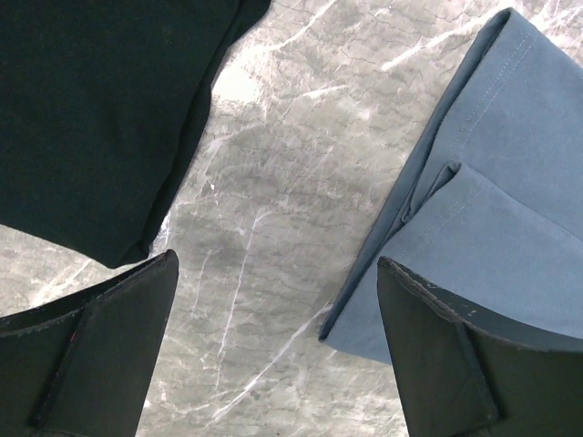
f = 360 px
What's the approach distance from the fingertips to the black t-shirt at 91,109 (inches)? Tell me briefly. Looks like 2.1 inches.
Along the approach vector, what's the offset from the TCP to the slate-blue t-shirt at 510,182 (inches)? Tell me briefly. About 3.2 inches along the axis.
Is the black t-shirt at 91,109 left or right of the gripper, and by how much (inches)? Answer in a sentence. My estimate is 3.2 inches left.
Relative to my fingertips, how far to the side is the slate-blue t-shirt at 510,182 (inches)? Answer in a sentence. My estimate is 5.7 inches right.
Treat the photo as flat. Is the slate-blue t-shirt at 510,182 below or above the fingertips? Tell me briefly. The slate-blue t-shirt at 510,182 appears above the fingertips in the photo.
